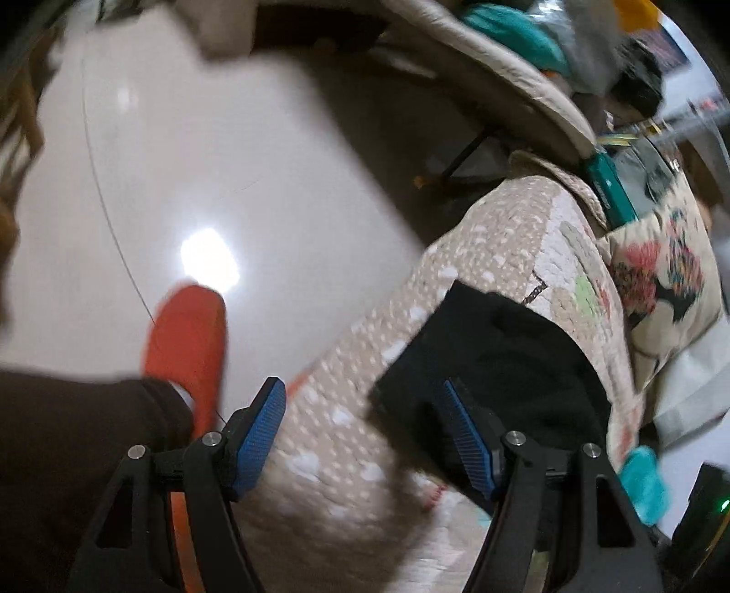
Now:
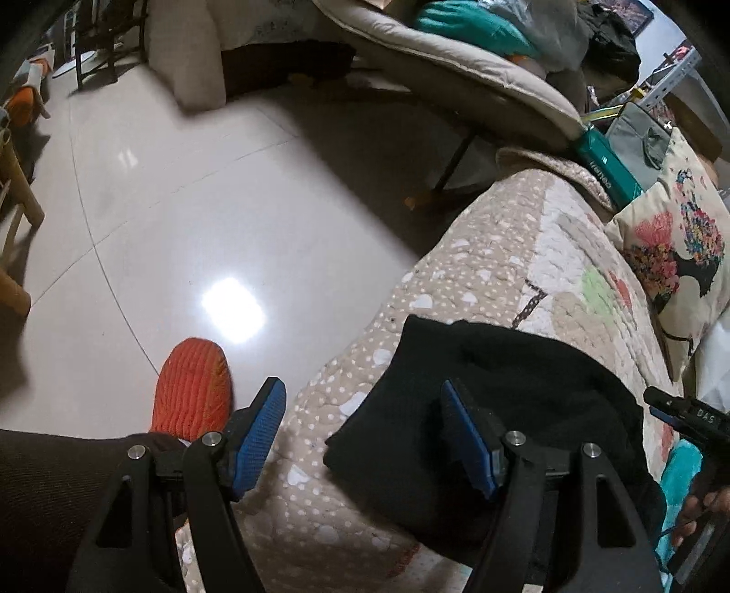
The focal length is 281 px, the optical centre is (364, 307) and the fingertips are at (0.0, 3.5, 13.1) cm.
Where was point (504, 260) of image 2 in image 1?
[516, 251]
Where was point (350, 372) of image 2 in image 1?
[389, 323]
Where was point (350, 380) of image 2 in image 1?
[390, 330]
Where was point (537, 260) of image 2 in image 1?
[541, 257]
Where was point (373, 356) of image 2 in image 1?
[410, 312]
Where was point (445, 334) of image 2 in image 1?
[482, 301]
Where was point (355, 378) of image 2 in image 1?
[394, 329]
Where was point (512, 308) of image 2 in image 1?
[521, 291]
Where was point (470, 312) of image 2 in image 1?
[489, 288]
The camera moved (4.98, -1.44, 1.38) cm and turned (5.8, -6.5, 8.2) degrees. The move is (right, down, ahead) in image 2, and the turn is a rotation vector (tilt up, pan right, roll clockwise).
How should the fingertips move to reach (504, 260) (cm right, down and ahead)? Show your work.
Same point in image 1: (516, 251)
Lens distortion: too large to triangulate
Depth ≈ 22.1 cm
Right of the camera ≈ 12.2 cm
Down from the camera ≈ -4.1 cm
Offset = (right, down, depth) − fingertips = (12.2, -4.1, 22.1) − (0.0, 3.5, 13.1) = (12.2, -7.6, 9.0) cm
Between the fingers? no
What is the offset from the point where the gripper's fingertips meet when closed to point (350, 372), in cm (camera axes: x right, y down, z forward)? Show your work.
Same point in image 1: (389, 323)
Lens distortion: small
Without the rotation = (389, 323) rotated by (-5.8, 6.5, -8.2) degrees = (426, 346)
Shift in x = 426 − 350 = 76 px
Pixels from centre = 426 − 364 = 62 px
Depth = (focal length × move right − pixels from centre × move ahead) ÷ shift = (281 × 4.98 − 62 × 1.38) ÷ 76 = (1399.38 − 85.56) ÷ 76 = 1313.82 ÷ 76 = 17.3 cm
Right of the camera = (x − centre x) × depth ÷ focal length = (350 − 364) × 17.3 ÷ 281 = -0.9 cm
Down from the camera = (y − centre y) × depth ÷ focal length = (372 − 307) × 17.3 ÷ 281 = 4.0 cm
Offset = (right, down, depth) − fingertips = (-0.9, 4.0, 17.3) − (0.0, 3.5, 13.1) = (-0.9, 0.5, 4.2) cm
Between the fingers? no
